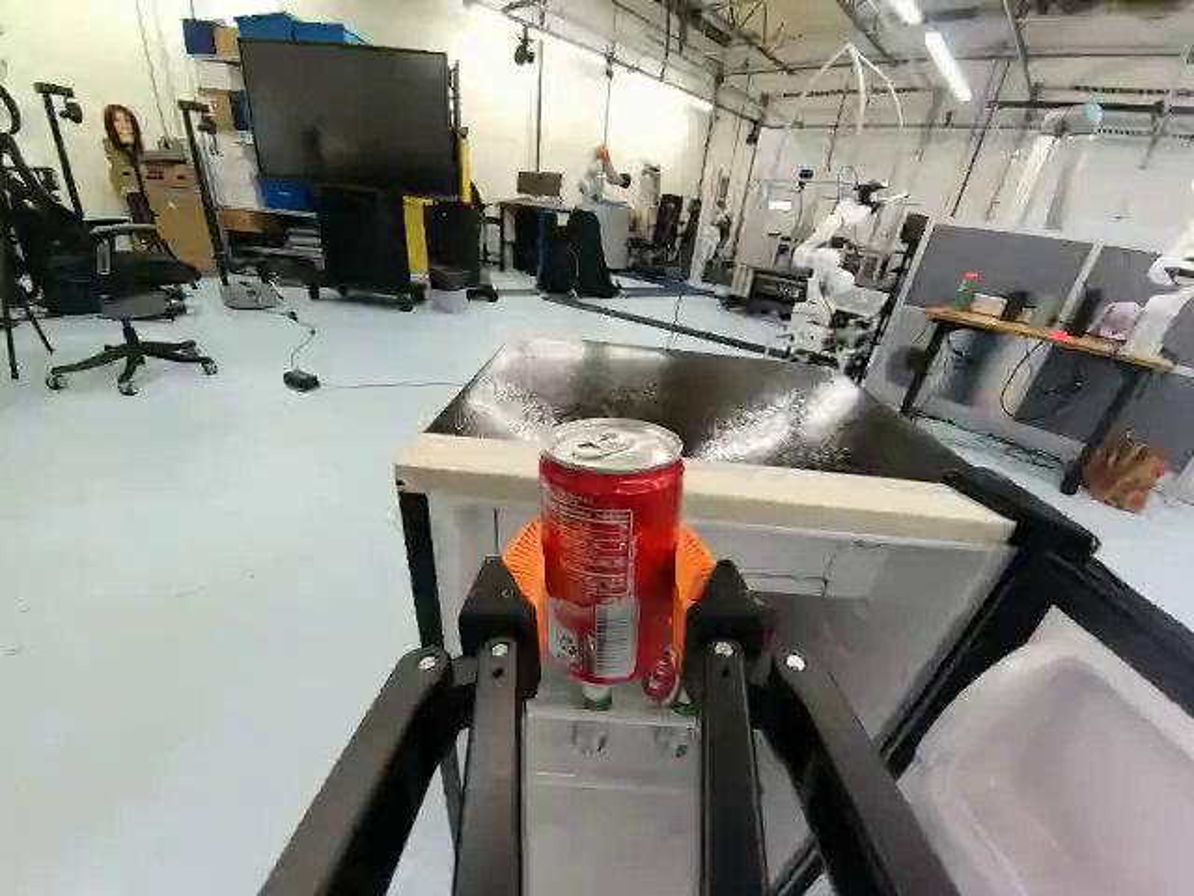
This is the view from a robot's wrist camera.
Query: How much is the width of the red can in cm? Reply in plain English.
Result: I'd put it at 4.9 centimeters.
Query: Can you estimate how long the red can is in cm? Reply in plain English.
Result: That's around 10.5 centimeters.
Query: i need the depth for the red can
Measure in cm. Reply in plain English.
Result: Estimated at 15.2 centimeters.
